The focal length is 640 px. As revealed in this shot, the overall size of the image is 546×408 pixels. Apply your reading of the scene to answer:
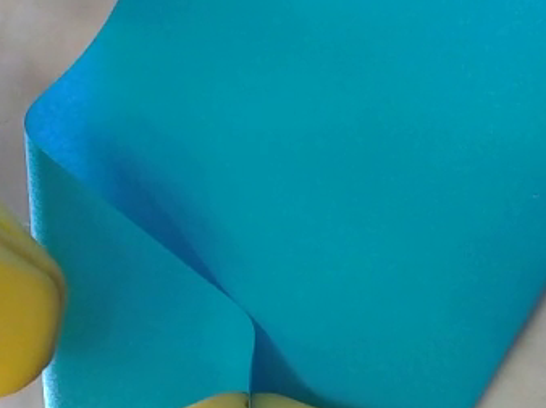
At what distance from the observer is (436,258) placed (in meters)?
0.087

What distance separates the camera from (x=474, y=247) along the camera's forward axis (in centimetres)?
8.4

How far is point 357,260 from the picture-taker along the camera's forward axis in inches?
3.66

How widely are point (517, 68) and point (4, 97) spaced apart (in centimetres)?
12.2

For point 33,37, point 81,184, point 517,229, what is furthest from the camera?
point 33,37

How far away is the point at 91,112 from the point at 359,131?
0.063 metres

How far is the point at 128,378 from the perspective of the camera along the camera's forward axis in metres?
0.114

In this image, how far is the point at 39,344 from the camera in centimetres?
8.5

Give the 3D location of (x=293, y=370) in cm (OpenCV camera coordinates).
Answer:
(0.3, 2.5, 9.7)

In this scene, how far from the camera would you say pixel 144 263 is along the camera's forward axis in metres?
0.116

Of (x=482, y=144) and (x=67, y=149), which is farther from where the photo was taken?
(x=67, y=149)

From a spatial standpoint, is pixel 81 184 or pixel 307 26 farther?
pixel 81 184

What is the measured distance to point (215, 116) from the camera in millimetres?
111

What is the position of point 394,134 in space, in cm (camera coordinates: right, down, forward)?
(1.7, -1.0, 9.2)

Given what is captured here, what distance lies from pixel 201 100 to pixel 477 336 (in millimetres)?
61

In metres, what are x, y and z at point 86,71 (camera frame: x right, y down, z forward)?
(-0.040, -0.028, 0.134)

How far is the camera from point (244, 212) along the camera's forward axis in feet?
0.345

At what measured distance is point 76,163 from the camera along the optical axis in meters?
0.131

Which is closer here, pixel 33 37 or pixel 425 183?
pixel 425 183

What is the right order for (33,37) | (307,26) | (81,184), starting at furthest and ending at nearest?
1. (33,37)
2. (81,184)
3. (307,26)

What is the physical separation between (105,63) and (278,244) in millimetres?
59

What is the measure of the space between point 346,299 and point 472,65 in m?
0.037

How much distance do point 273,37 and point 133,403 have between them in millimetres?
68
